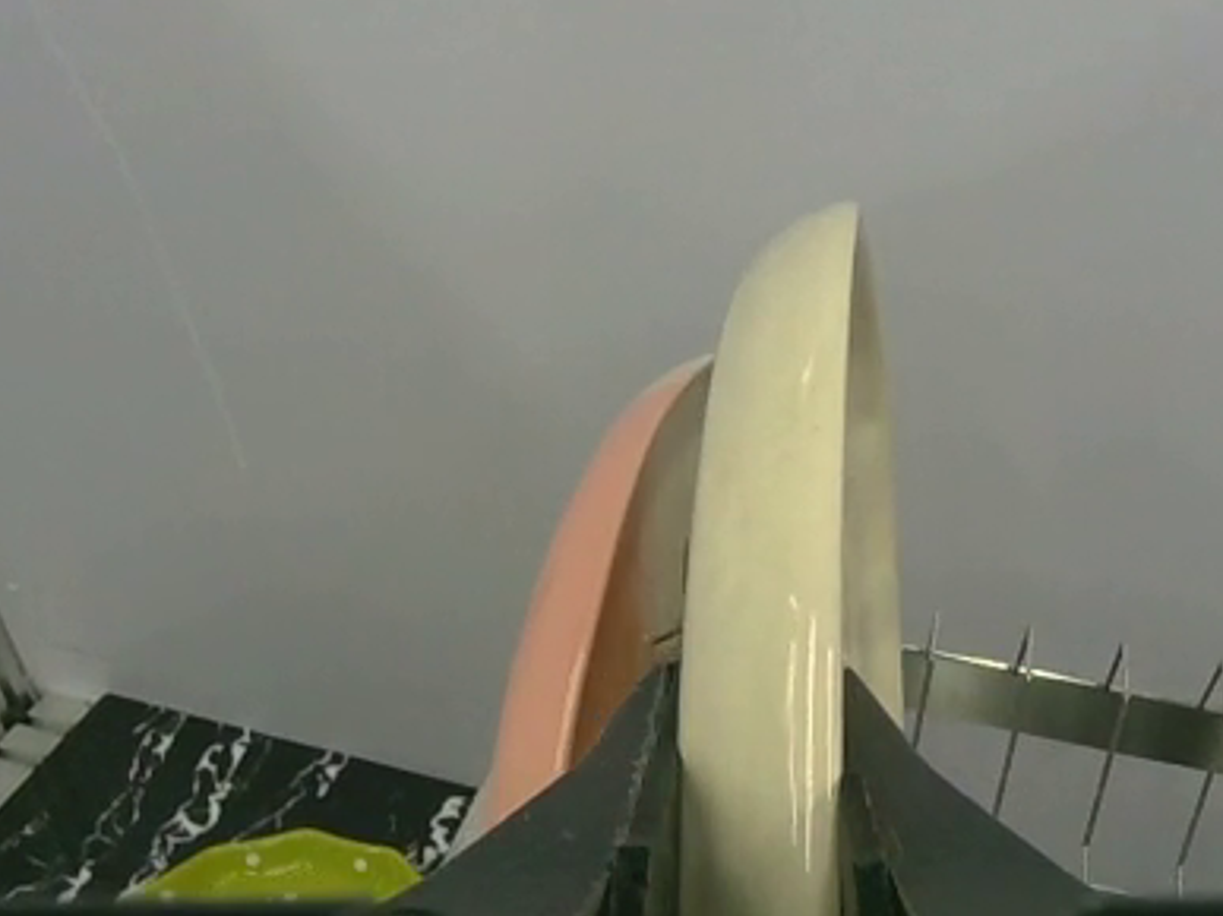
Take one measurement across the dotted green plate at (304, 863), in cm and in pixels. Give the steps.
True span ≈ 12.4 cm
Edges: (175, 865), (412, 865)
Span in the image = 412 - 175 = 237 px
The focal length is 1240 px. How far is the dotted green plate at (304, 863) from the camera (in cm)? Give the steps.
Depth = focal length × true span / span in the image = 1240 × 12.4 / 237 = 64.9 cm
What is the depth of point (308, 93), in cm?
52.4
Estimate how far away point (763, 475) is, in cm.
11.5
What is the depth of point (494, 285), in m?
0.562
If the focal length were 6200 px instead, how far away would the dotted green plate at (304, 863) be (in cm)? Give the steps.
Depth = focal length × true span / span in the image = 6200 × 12.4 / 237 = 324.4 cm
